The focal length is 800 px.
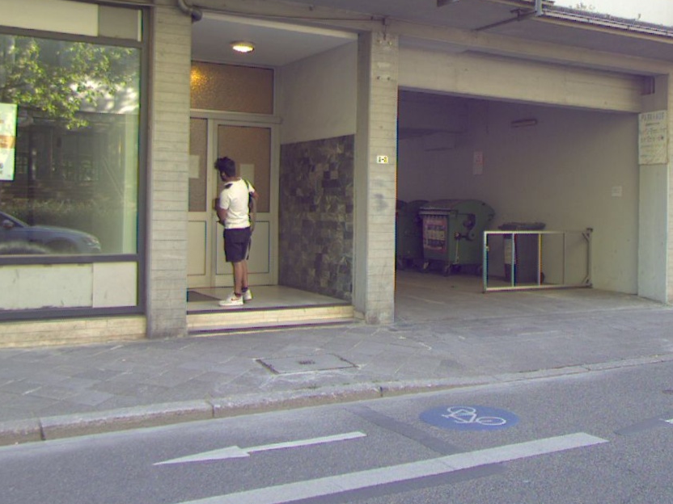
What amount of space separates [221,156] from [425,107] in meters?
7.69

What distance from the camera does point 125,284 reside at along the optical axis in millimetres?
8268

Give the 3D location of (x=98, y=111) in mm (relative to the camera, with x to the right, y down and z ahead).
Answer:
(-2843, -1622, 9569)

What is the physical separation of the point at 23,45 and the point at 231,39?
2.45 m

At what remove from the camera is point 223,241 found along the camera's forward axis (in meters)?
9.23

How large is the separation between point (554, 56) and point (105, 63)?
607 cm

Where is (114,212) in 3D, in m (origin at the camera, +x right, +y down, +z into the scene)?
(-2.46, -0.43, 8.92)

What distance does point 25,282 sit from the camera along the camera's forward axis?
7.81m

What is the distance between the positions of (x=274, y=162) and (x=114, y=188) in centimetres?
307

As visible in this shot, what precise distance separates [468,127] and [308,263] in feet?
22.8

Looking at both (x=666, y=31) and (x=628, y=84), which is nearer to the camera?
(x=666, y=31)

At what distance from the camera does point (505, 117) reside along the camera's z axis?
50.1 feet

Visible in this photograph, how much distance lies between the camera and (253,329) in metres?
8.70

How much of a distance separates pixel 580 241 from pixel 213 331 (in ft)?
24.9

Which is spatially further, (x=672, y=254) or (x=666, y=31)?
(x=672, y=254)

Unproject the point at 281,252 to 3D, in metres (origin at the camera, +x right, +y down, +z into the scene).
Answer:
(-0.78, -0.01, 11.50)

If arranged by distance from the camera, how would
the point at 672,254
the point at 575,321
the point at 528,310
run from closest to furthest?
the point at 575,321 < the point at 528,310 < the point at 672,254

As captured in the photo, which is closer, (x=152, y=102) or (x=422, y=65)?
(x=152, y=102)

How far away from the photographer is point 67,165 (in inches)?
468

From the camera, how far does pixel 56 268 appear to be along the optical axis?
7.92 metres

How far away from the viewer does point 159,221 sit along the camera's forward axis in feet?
27.1

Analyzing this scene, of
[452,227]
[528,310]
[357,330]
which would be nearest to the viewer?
[357,330]

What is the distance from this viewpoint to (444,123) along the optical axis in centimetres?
1619
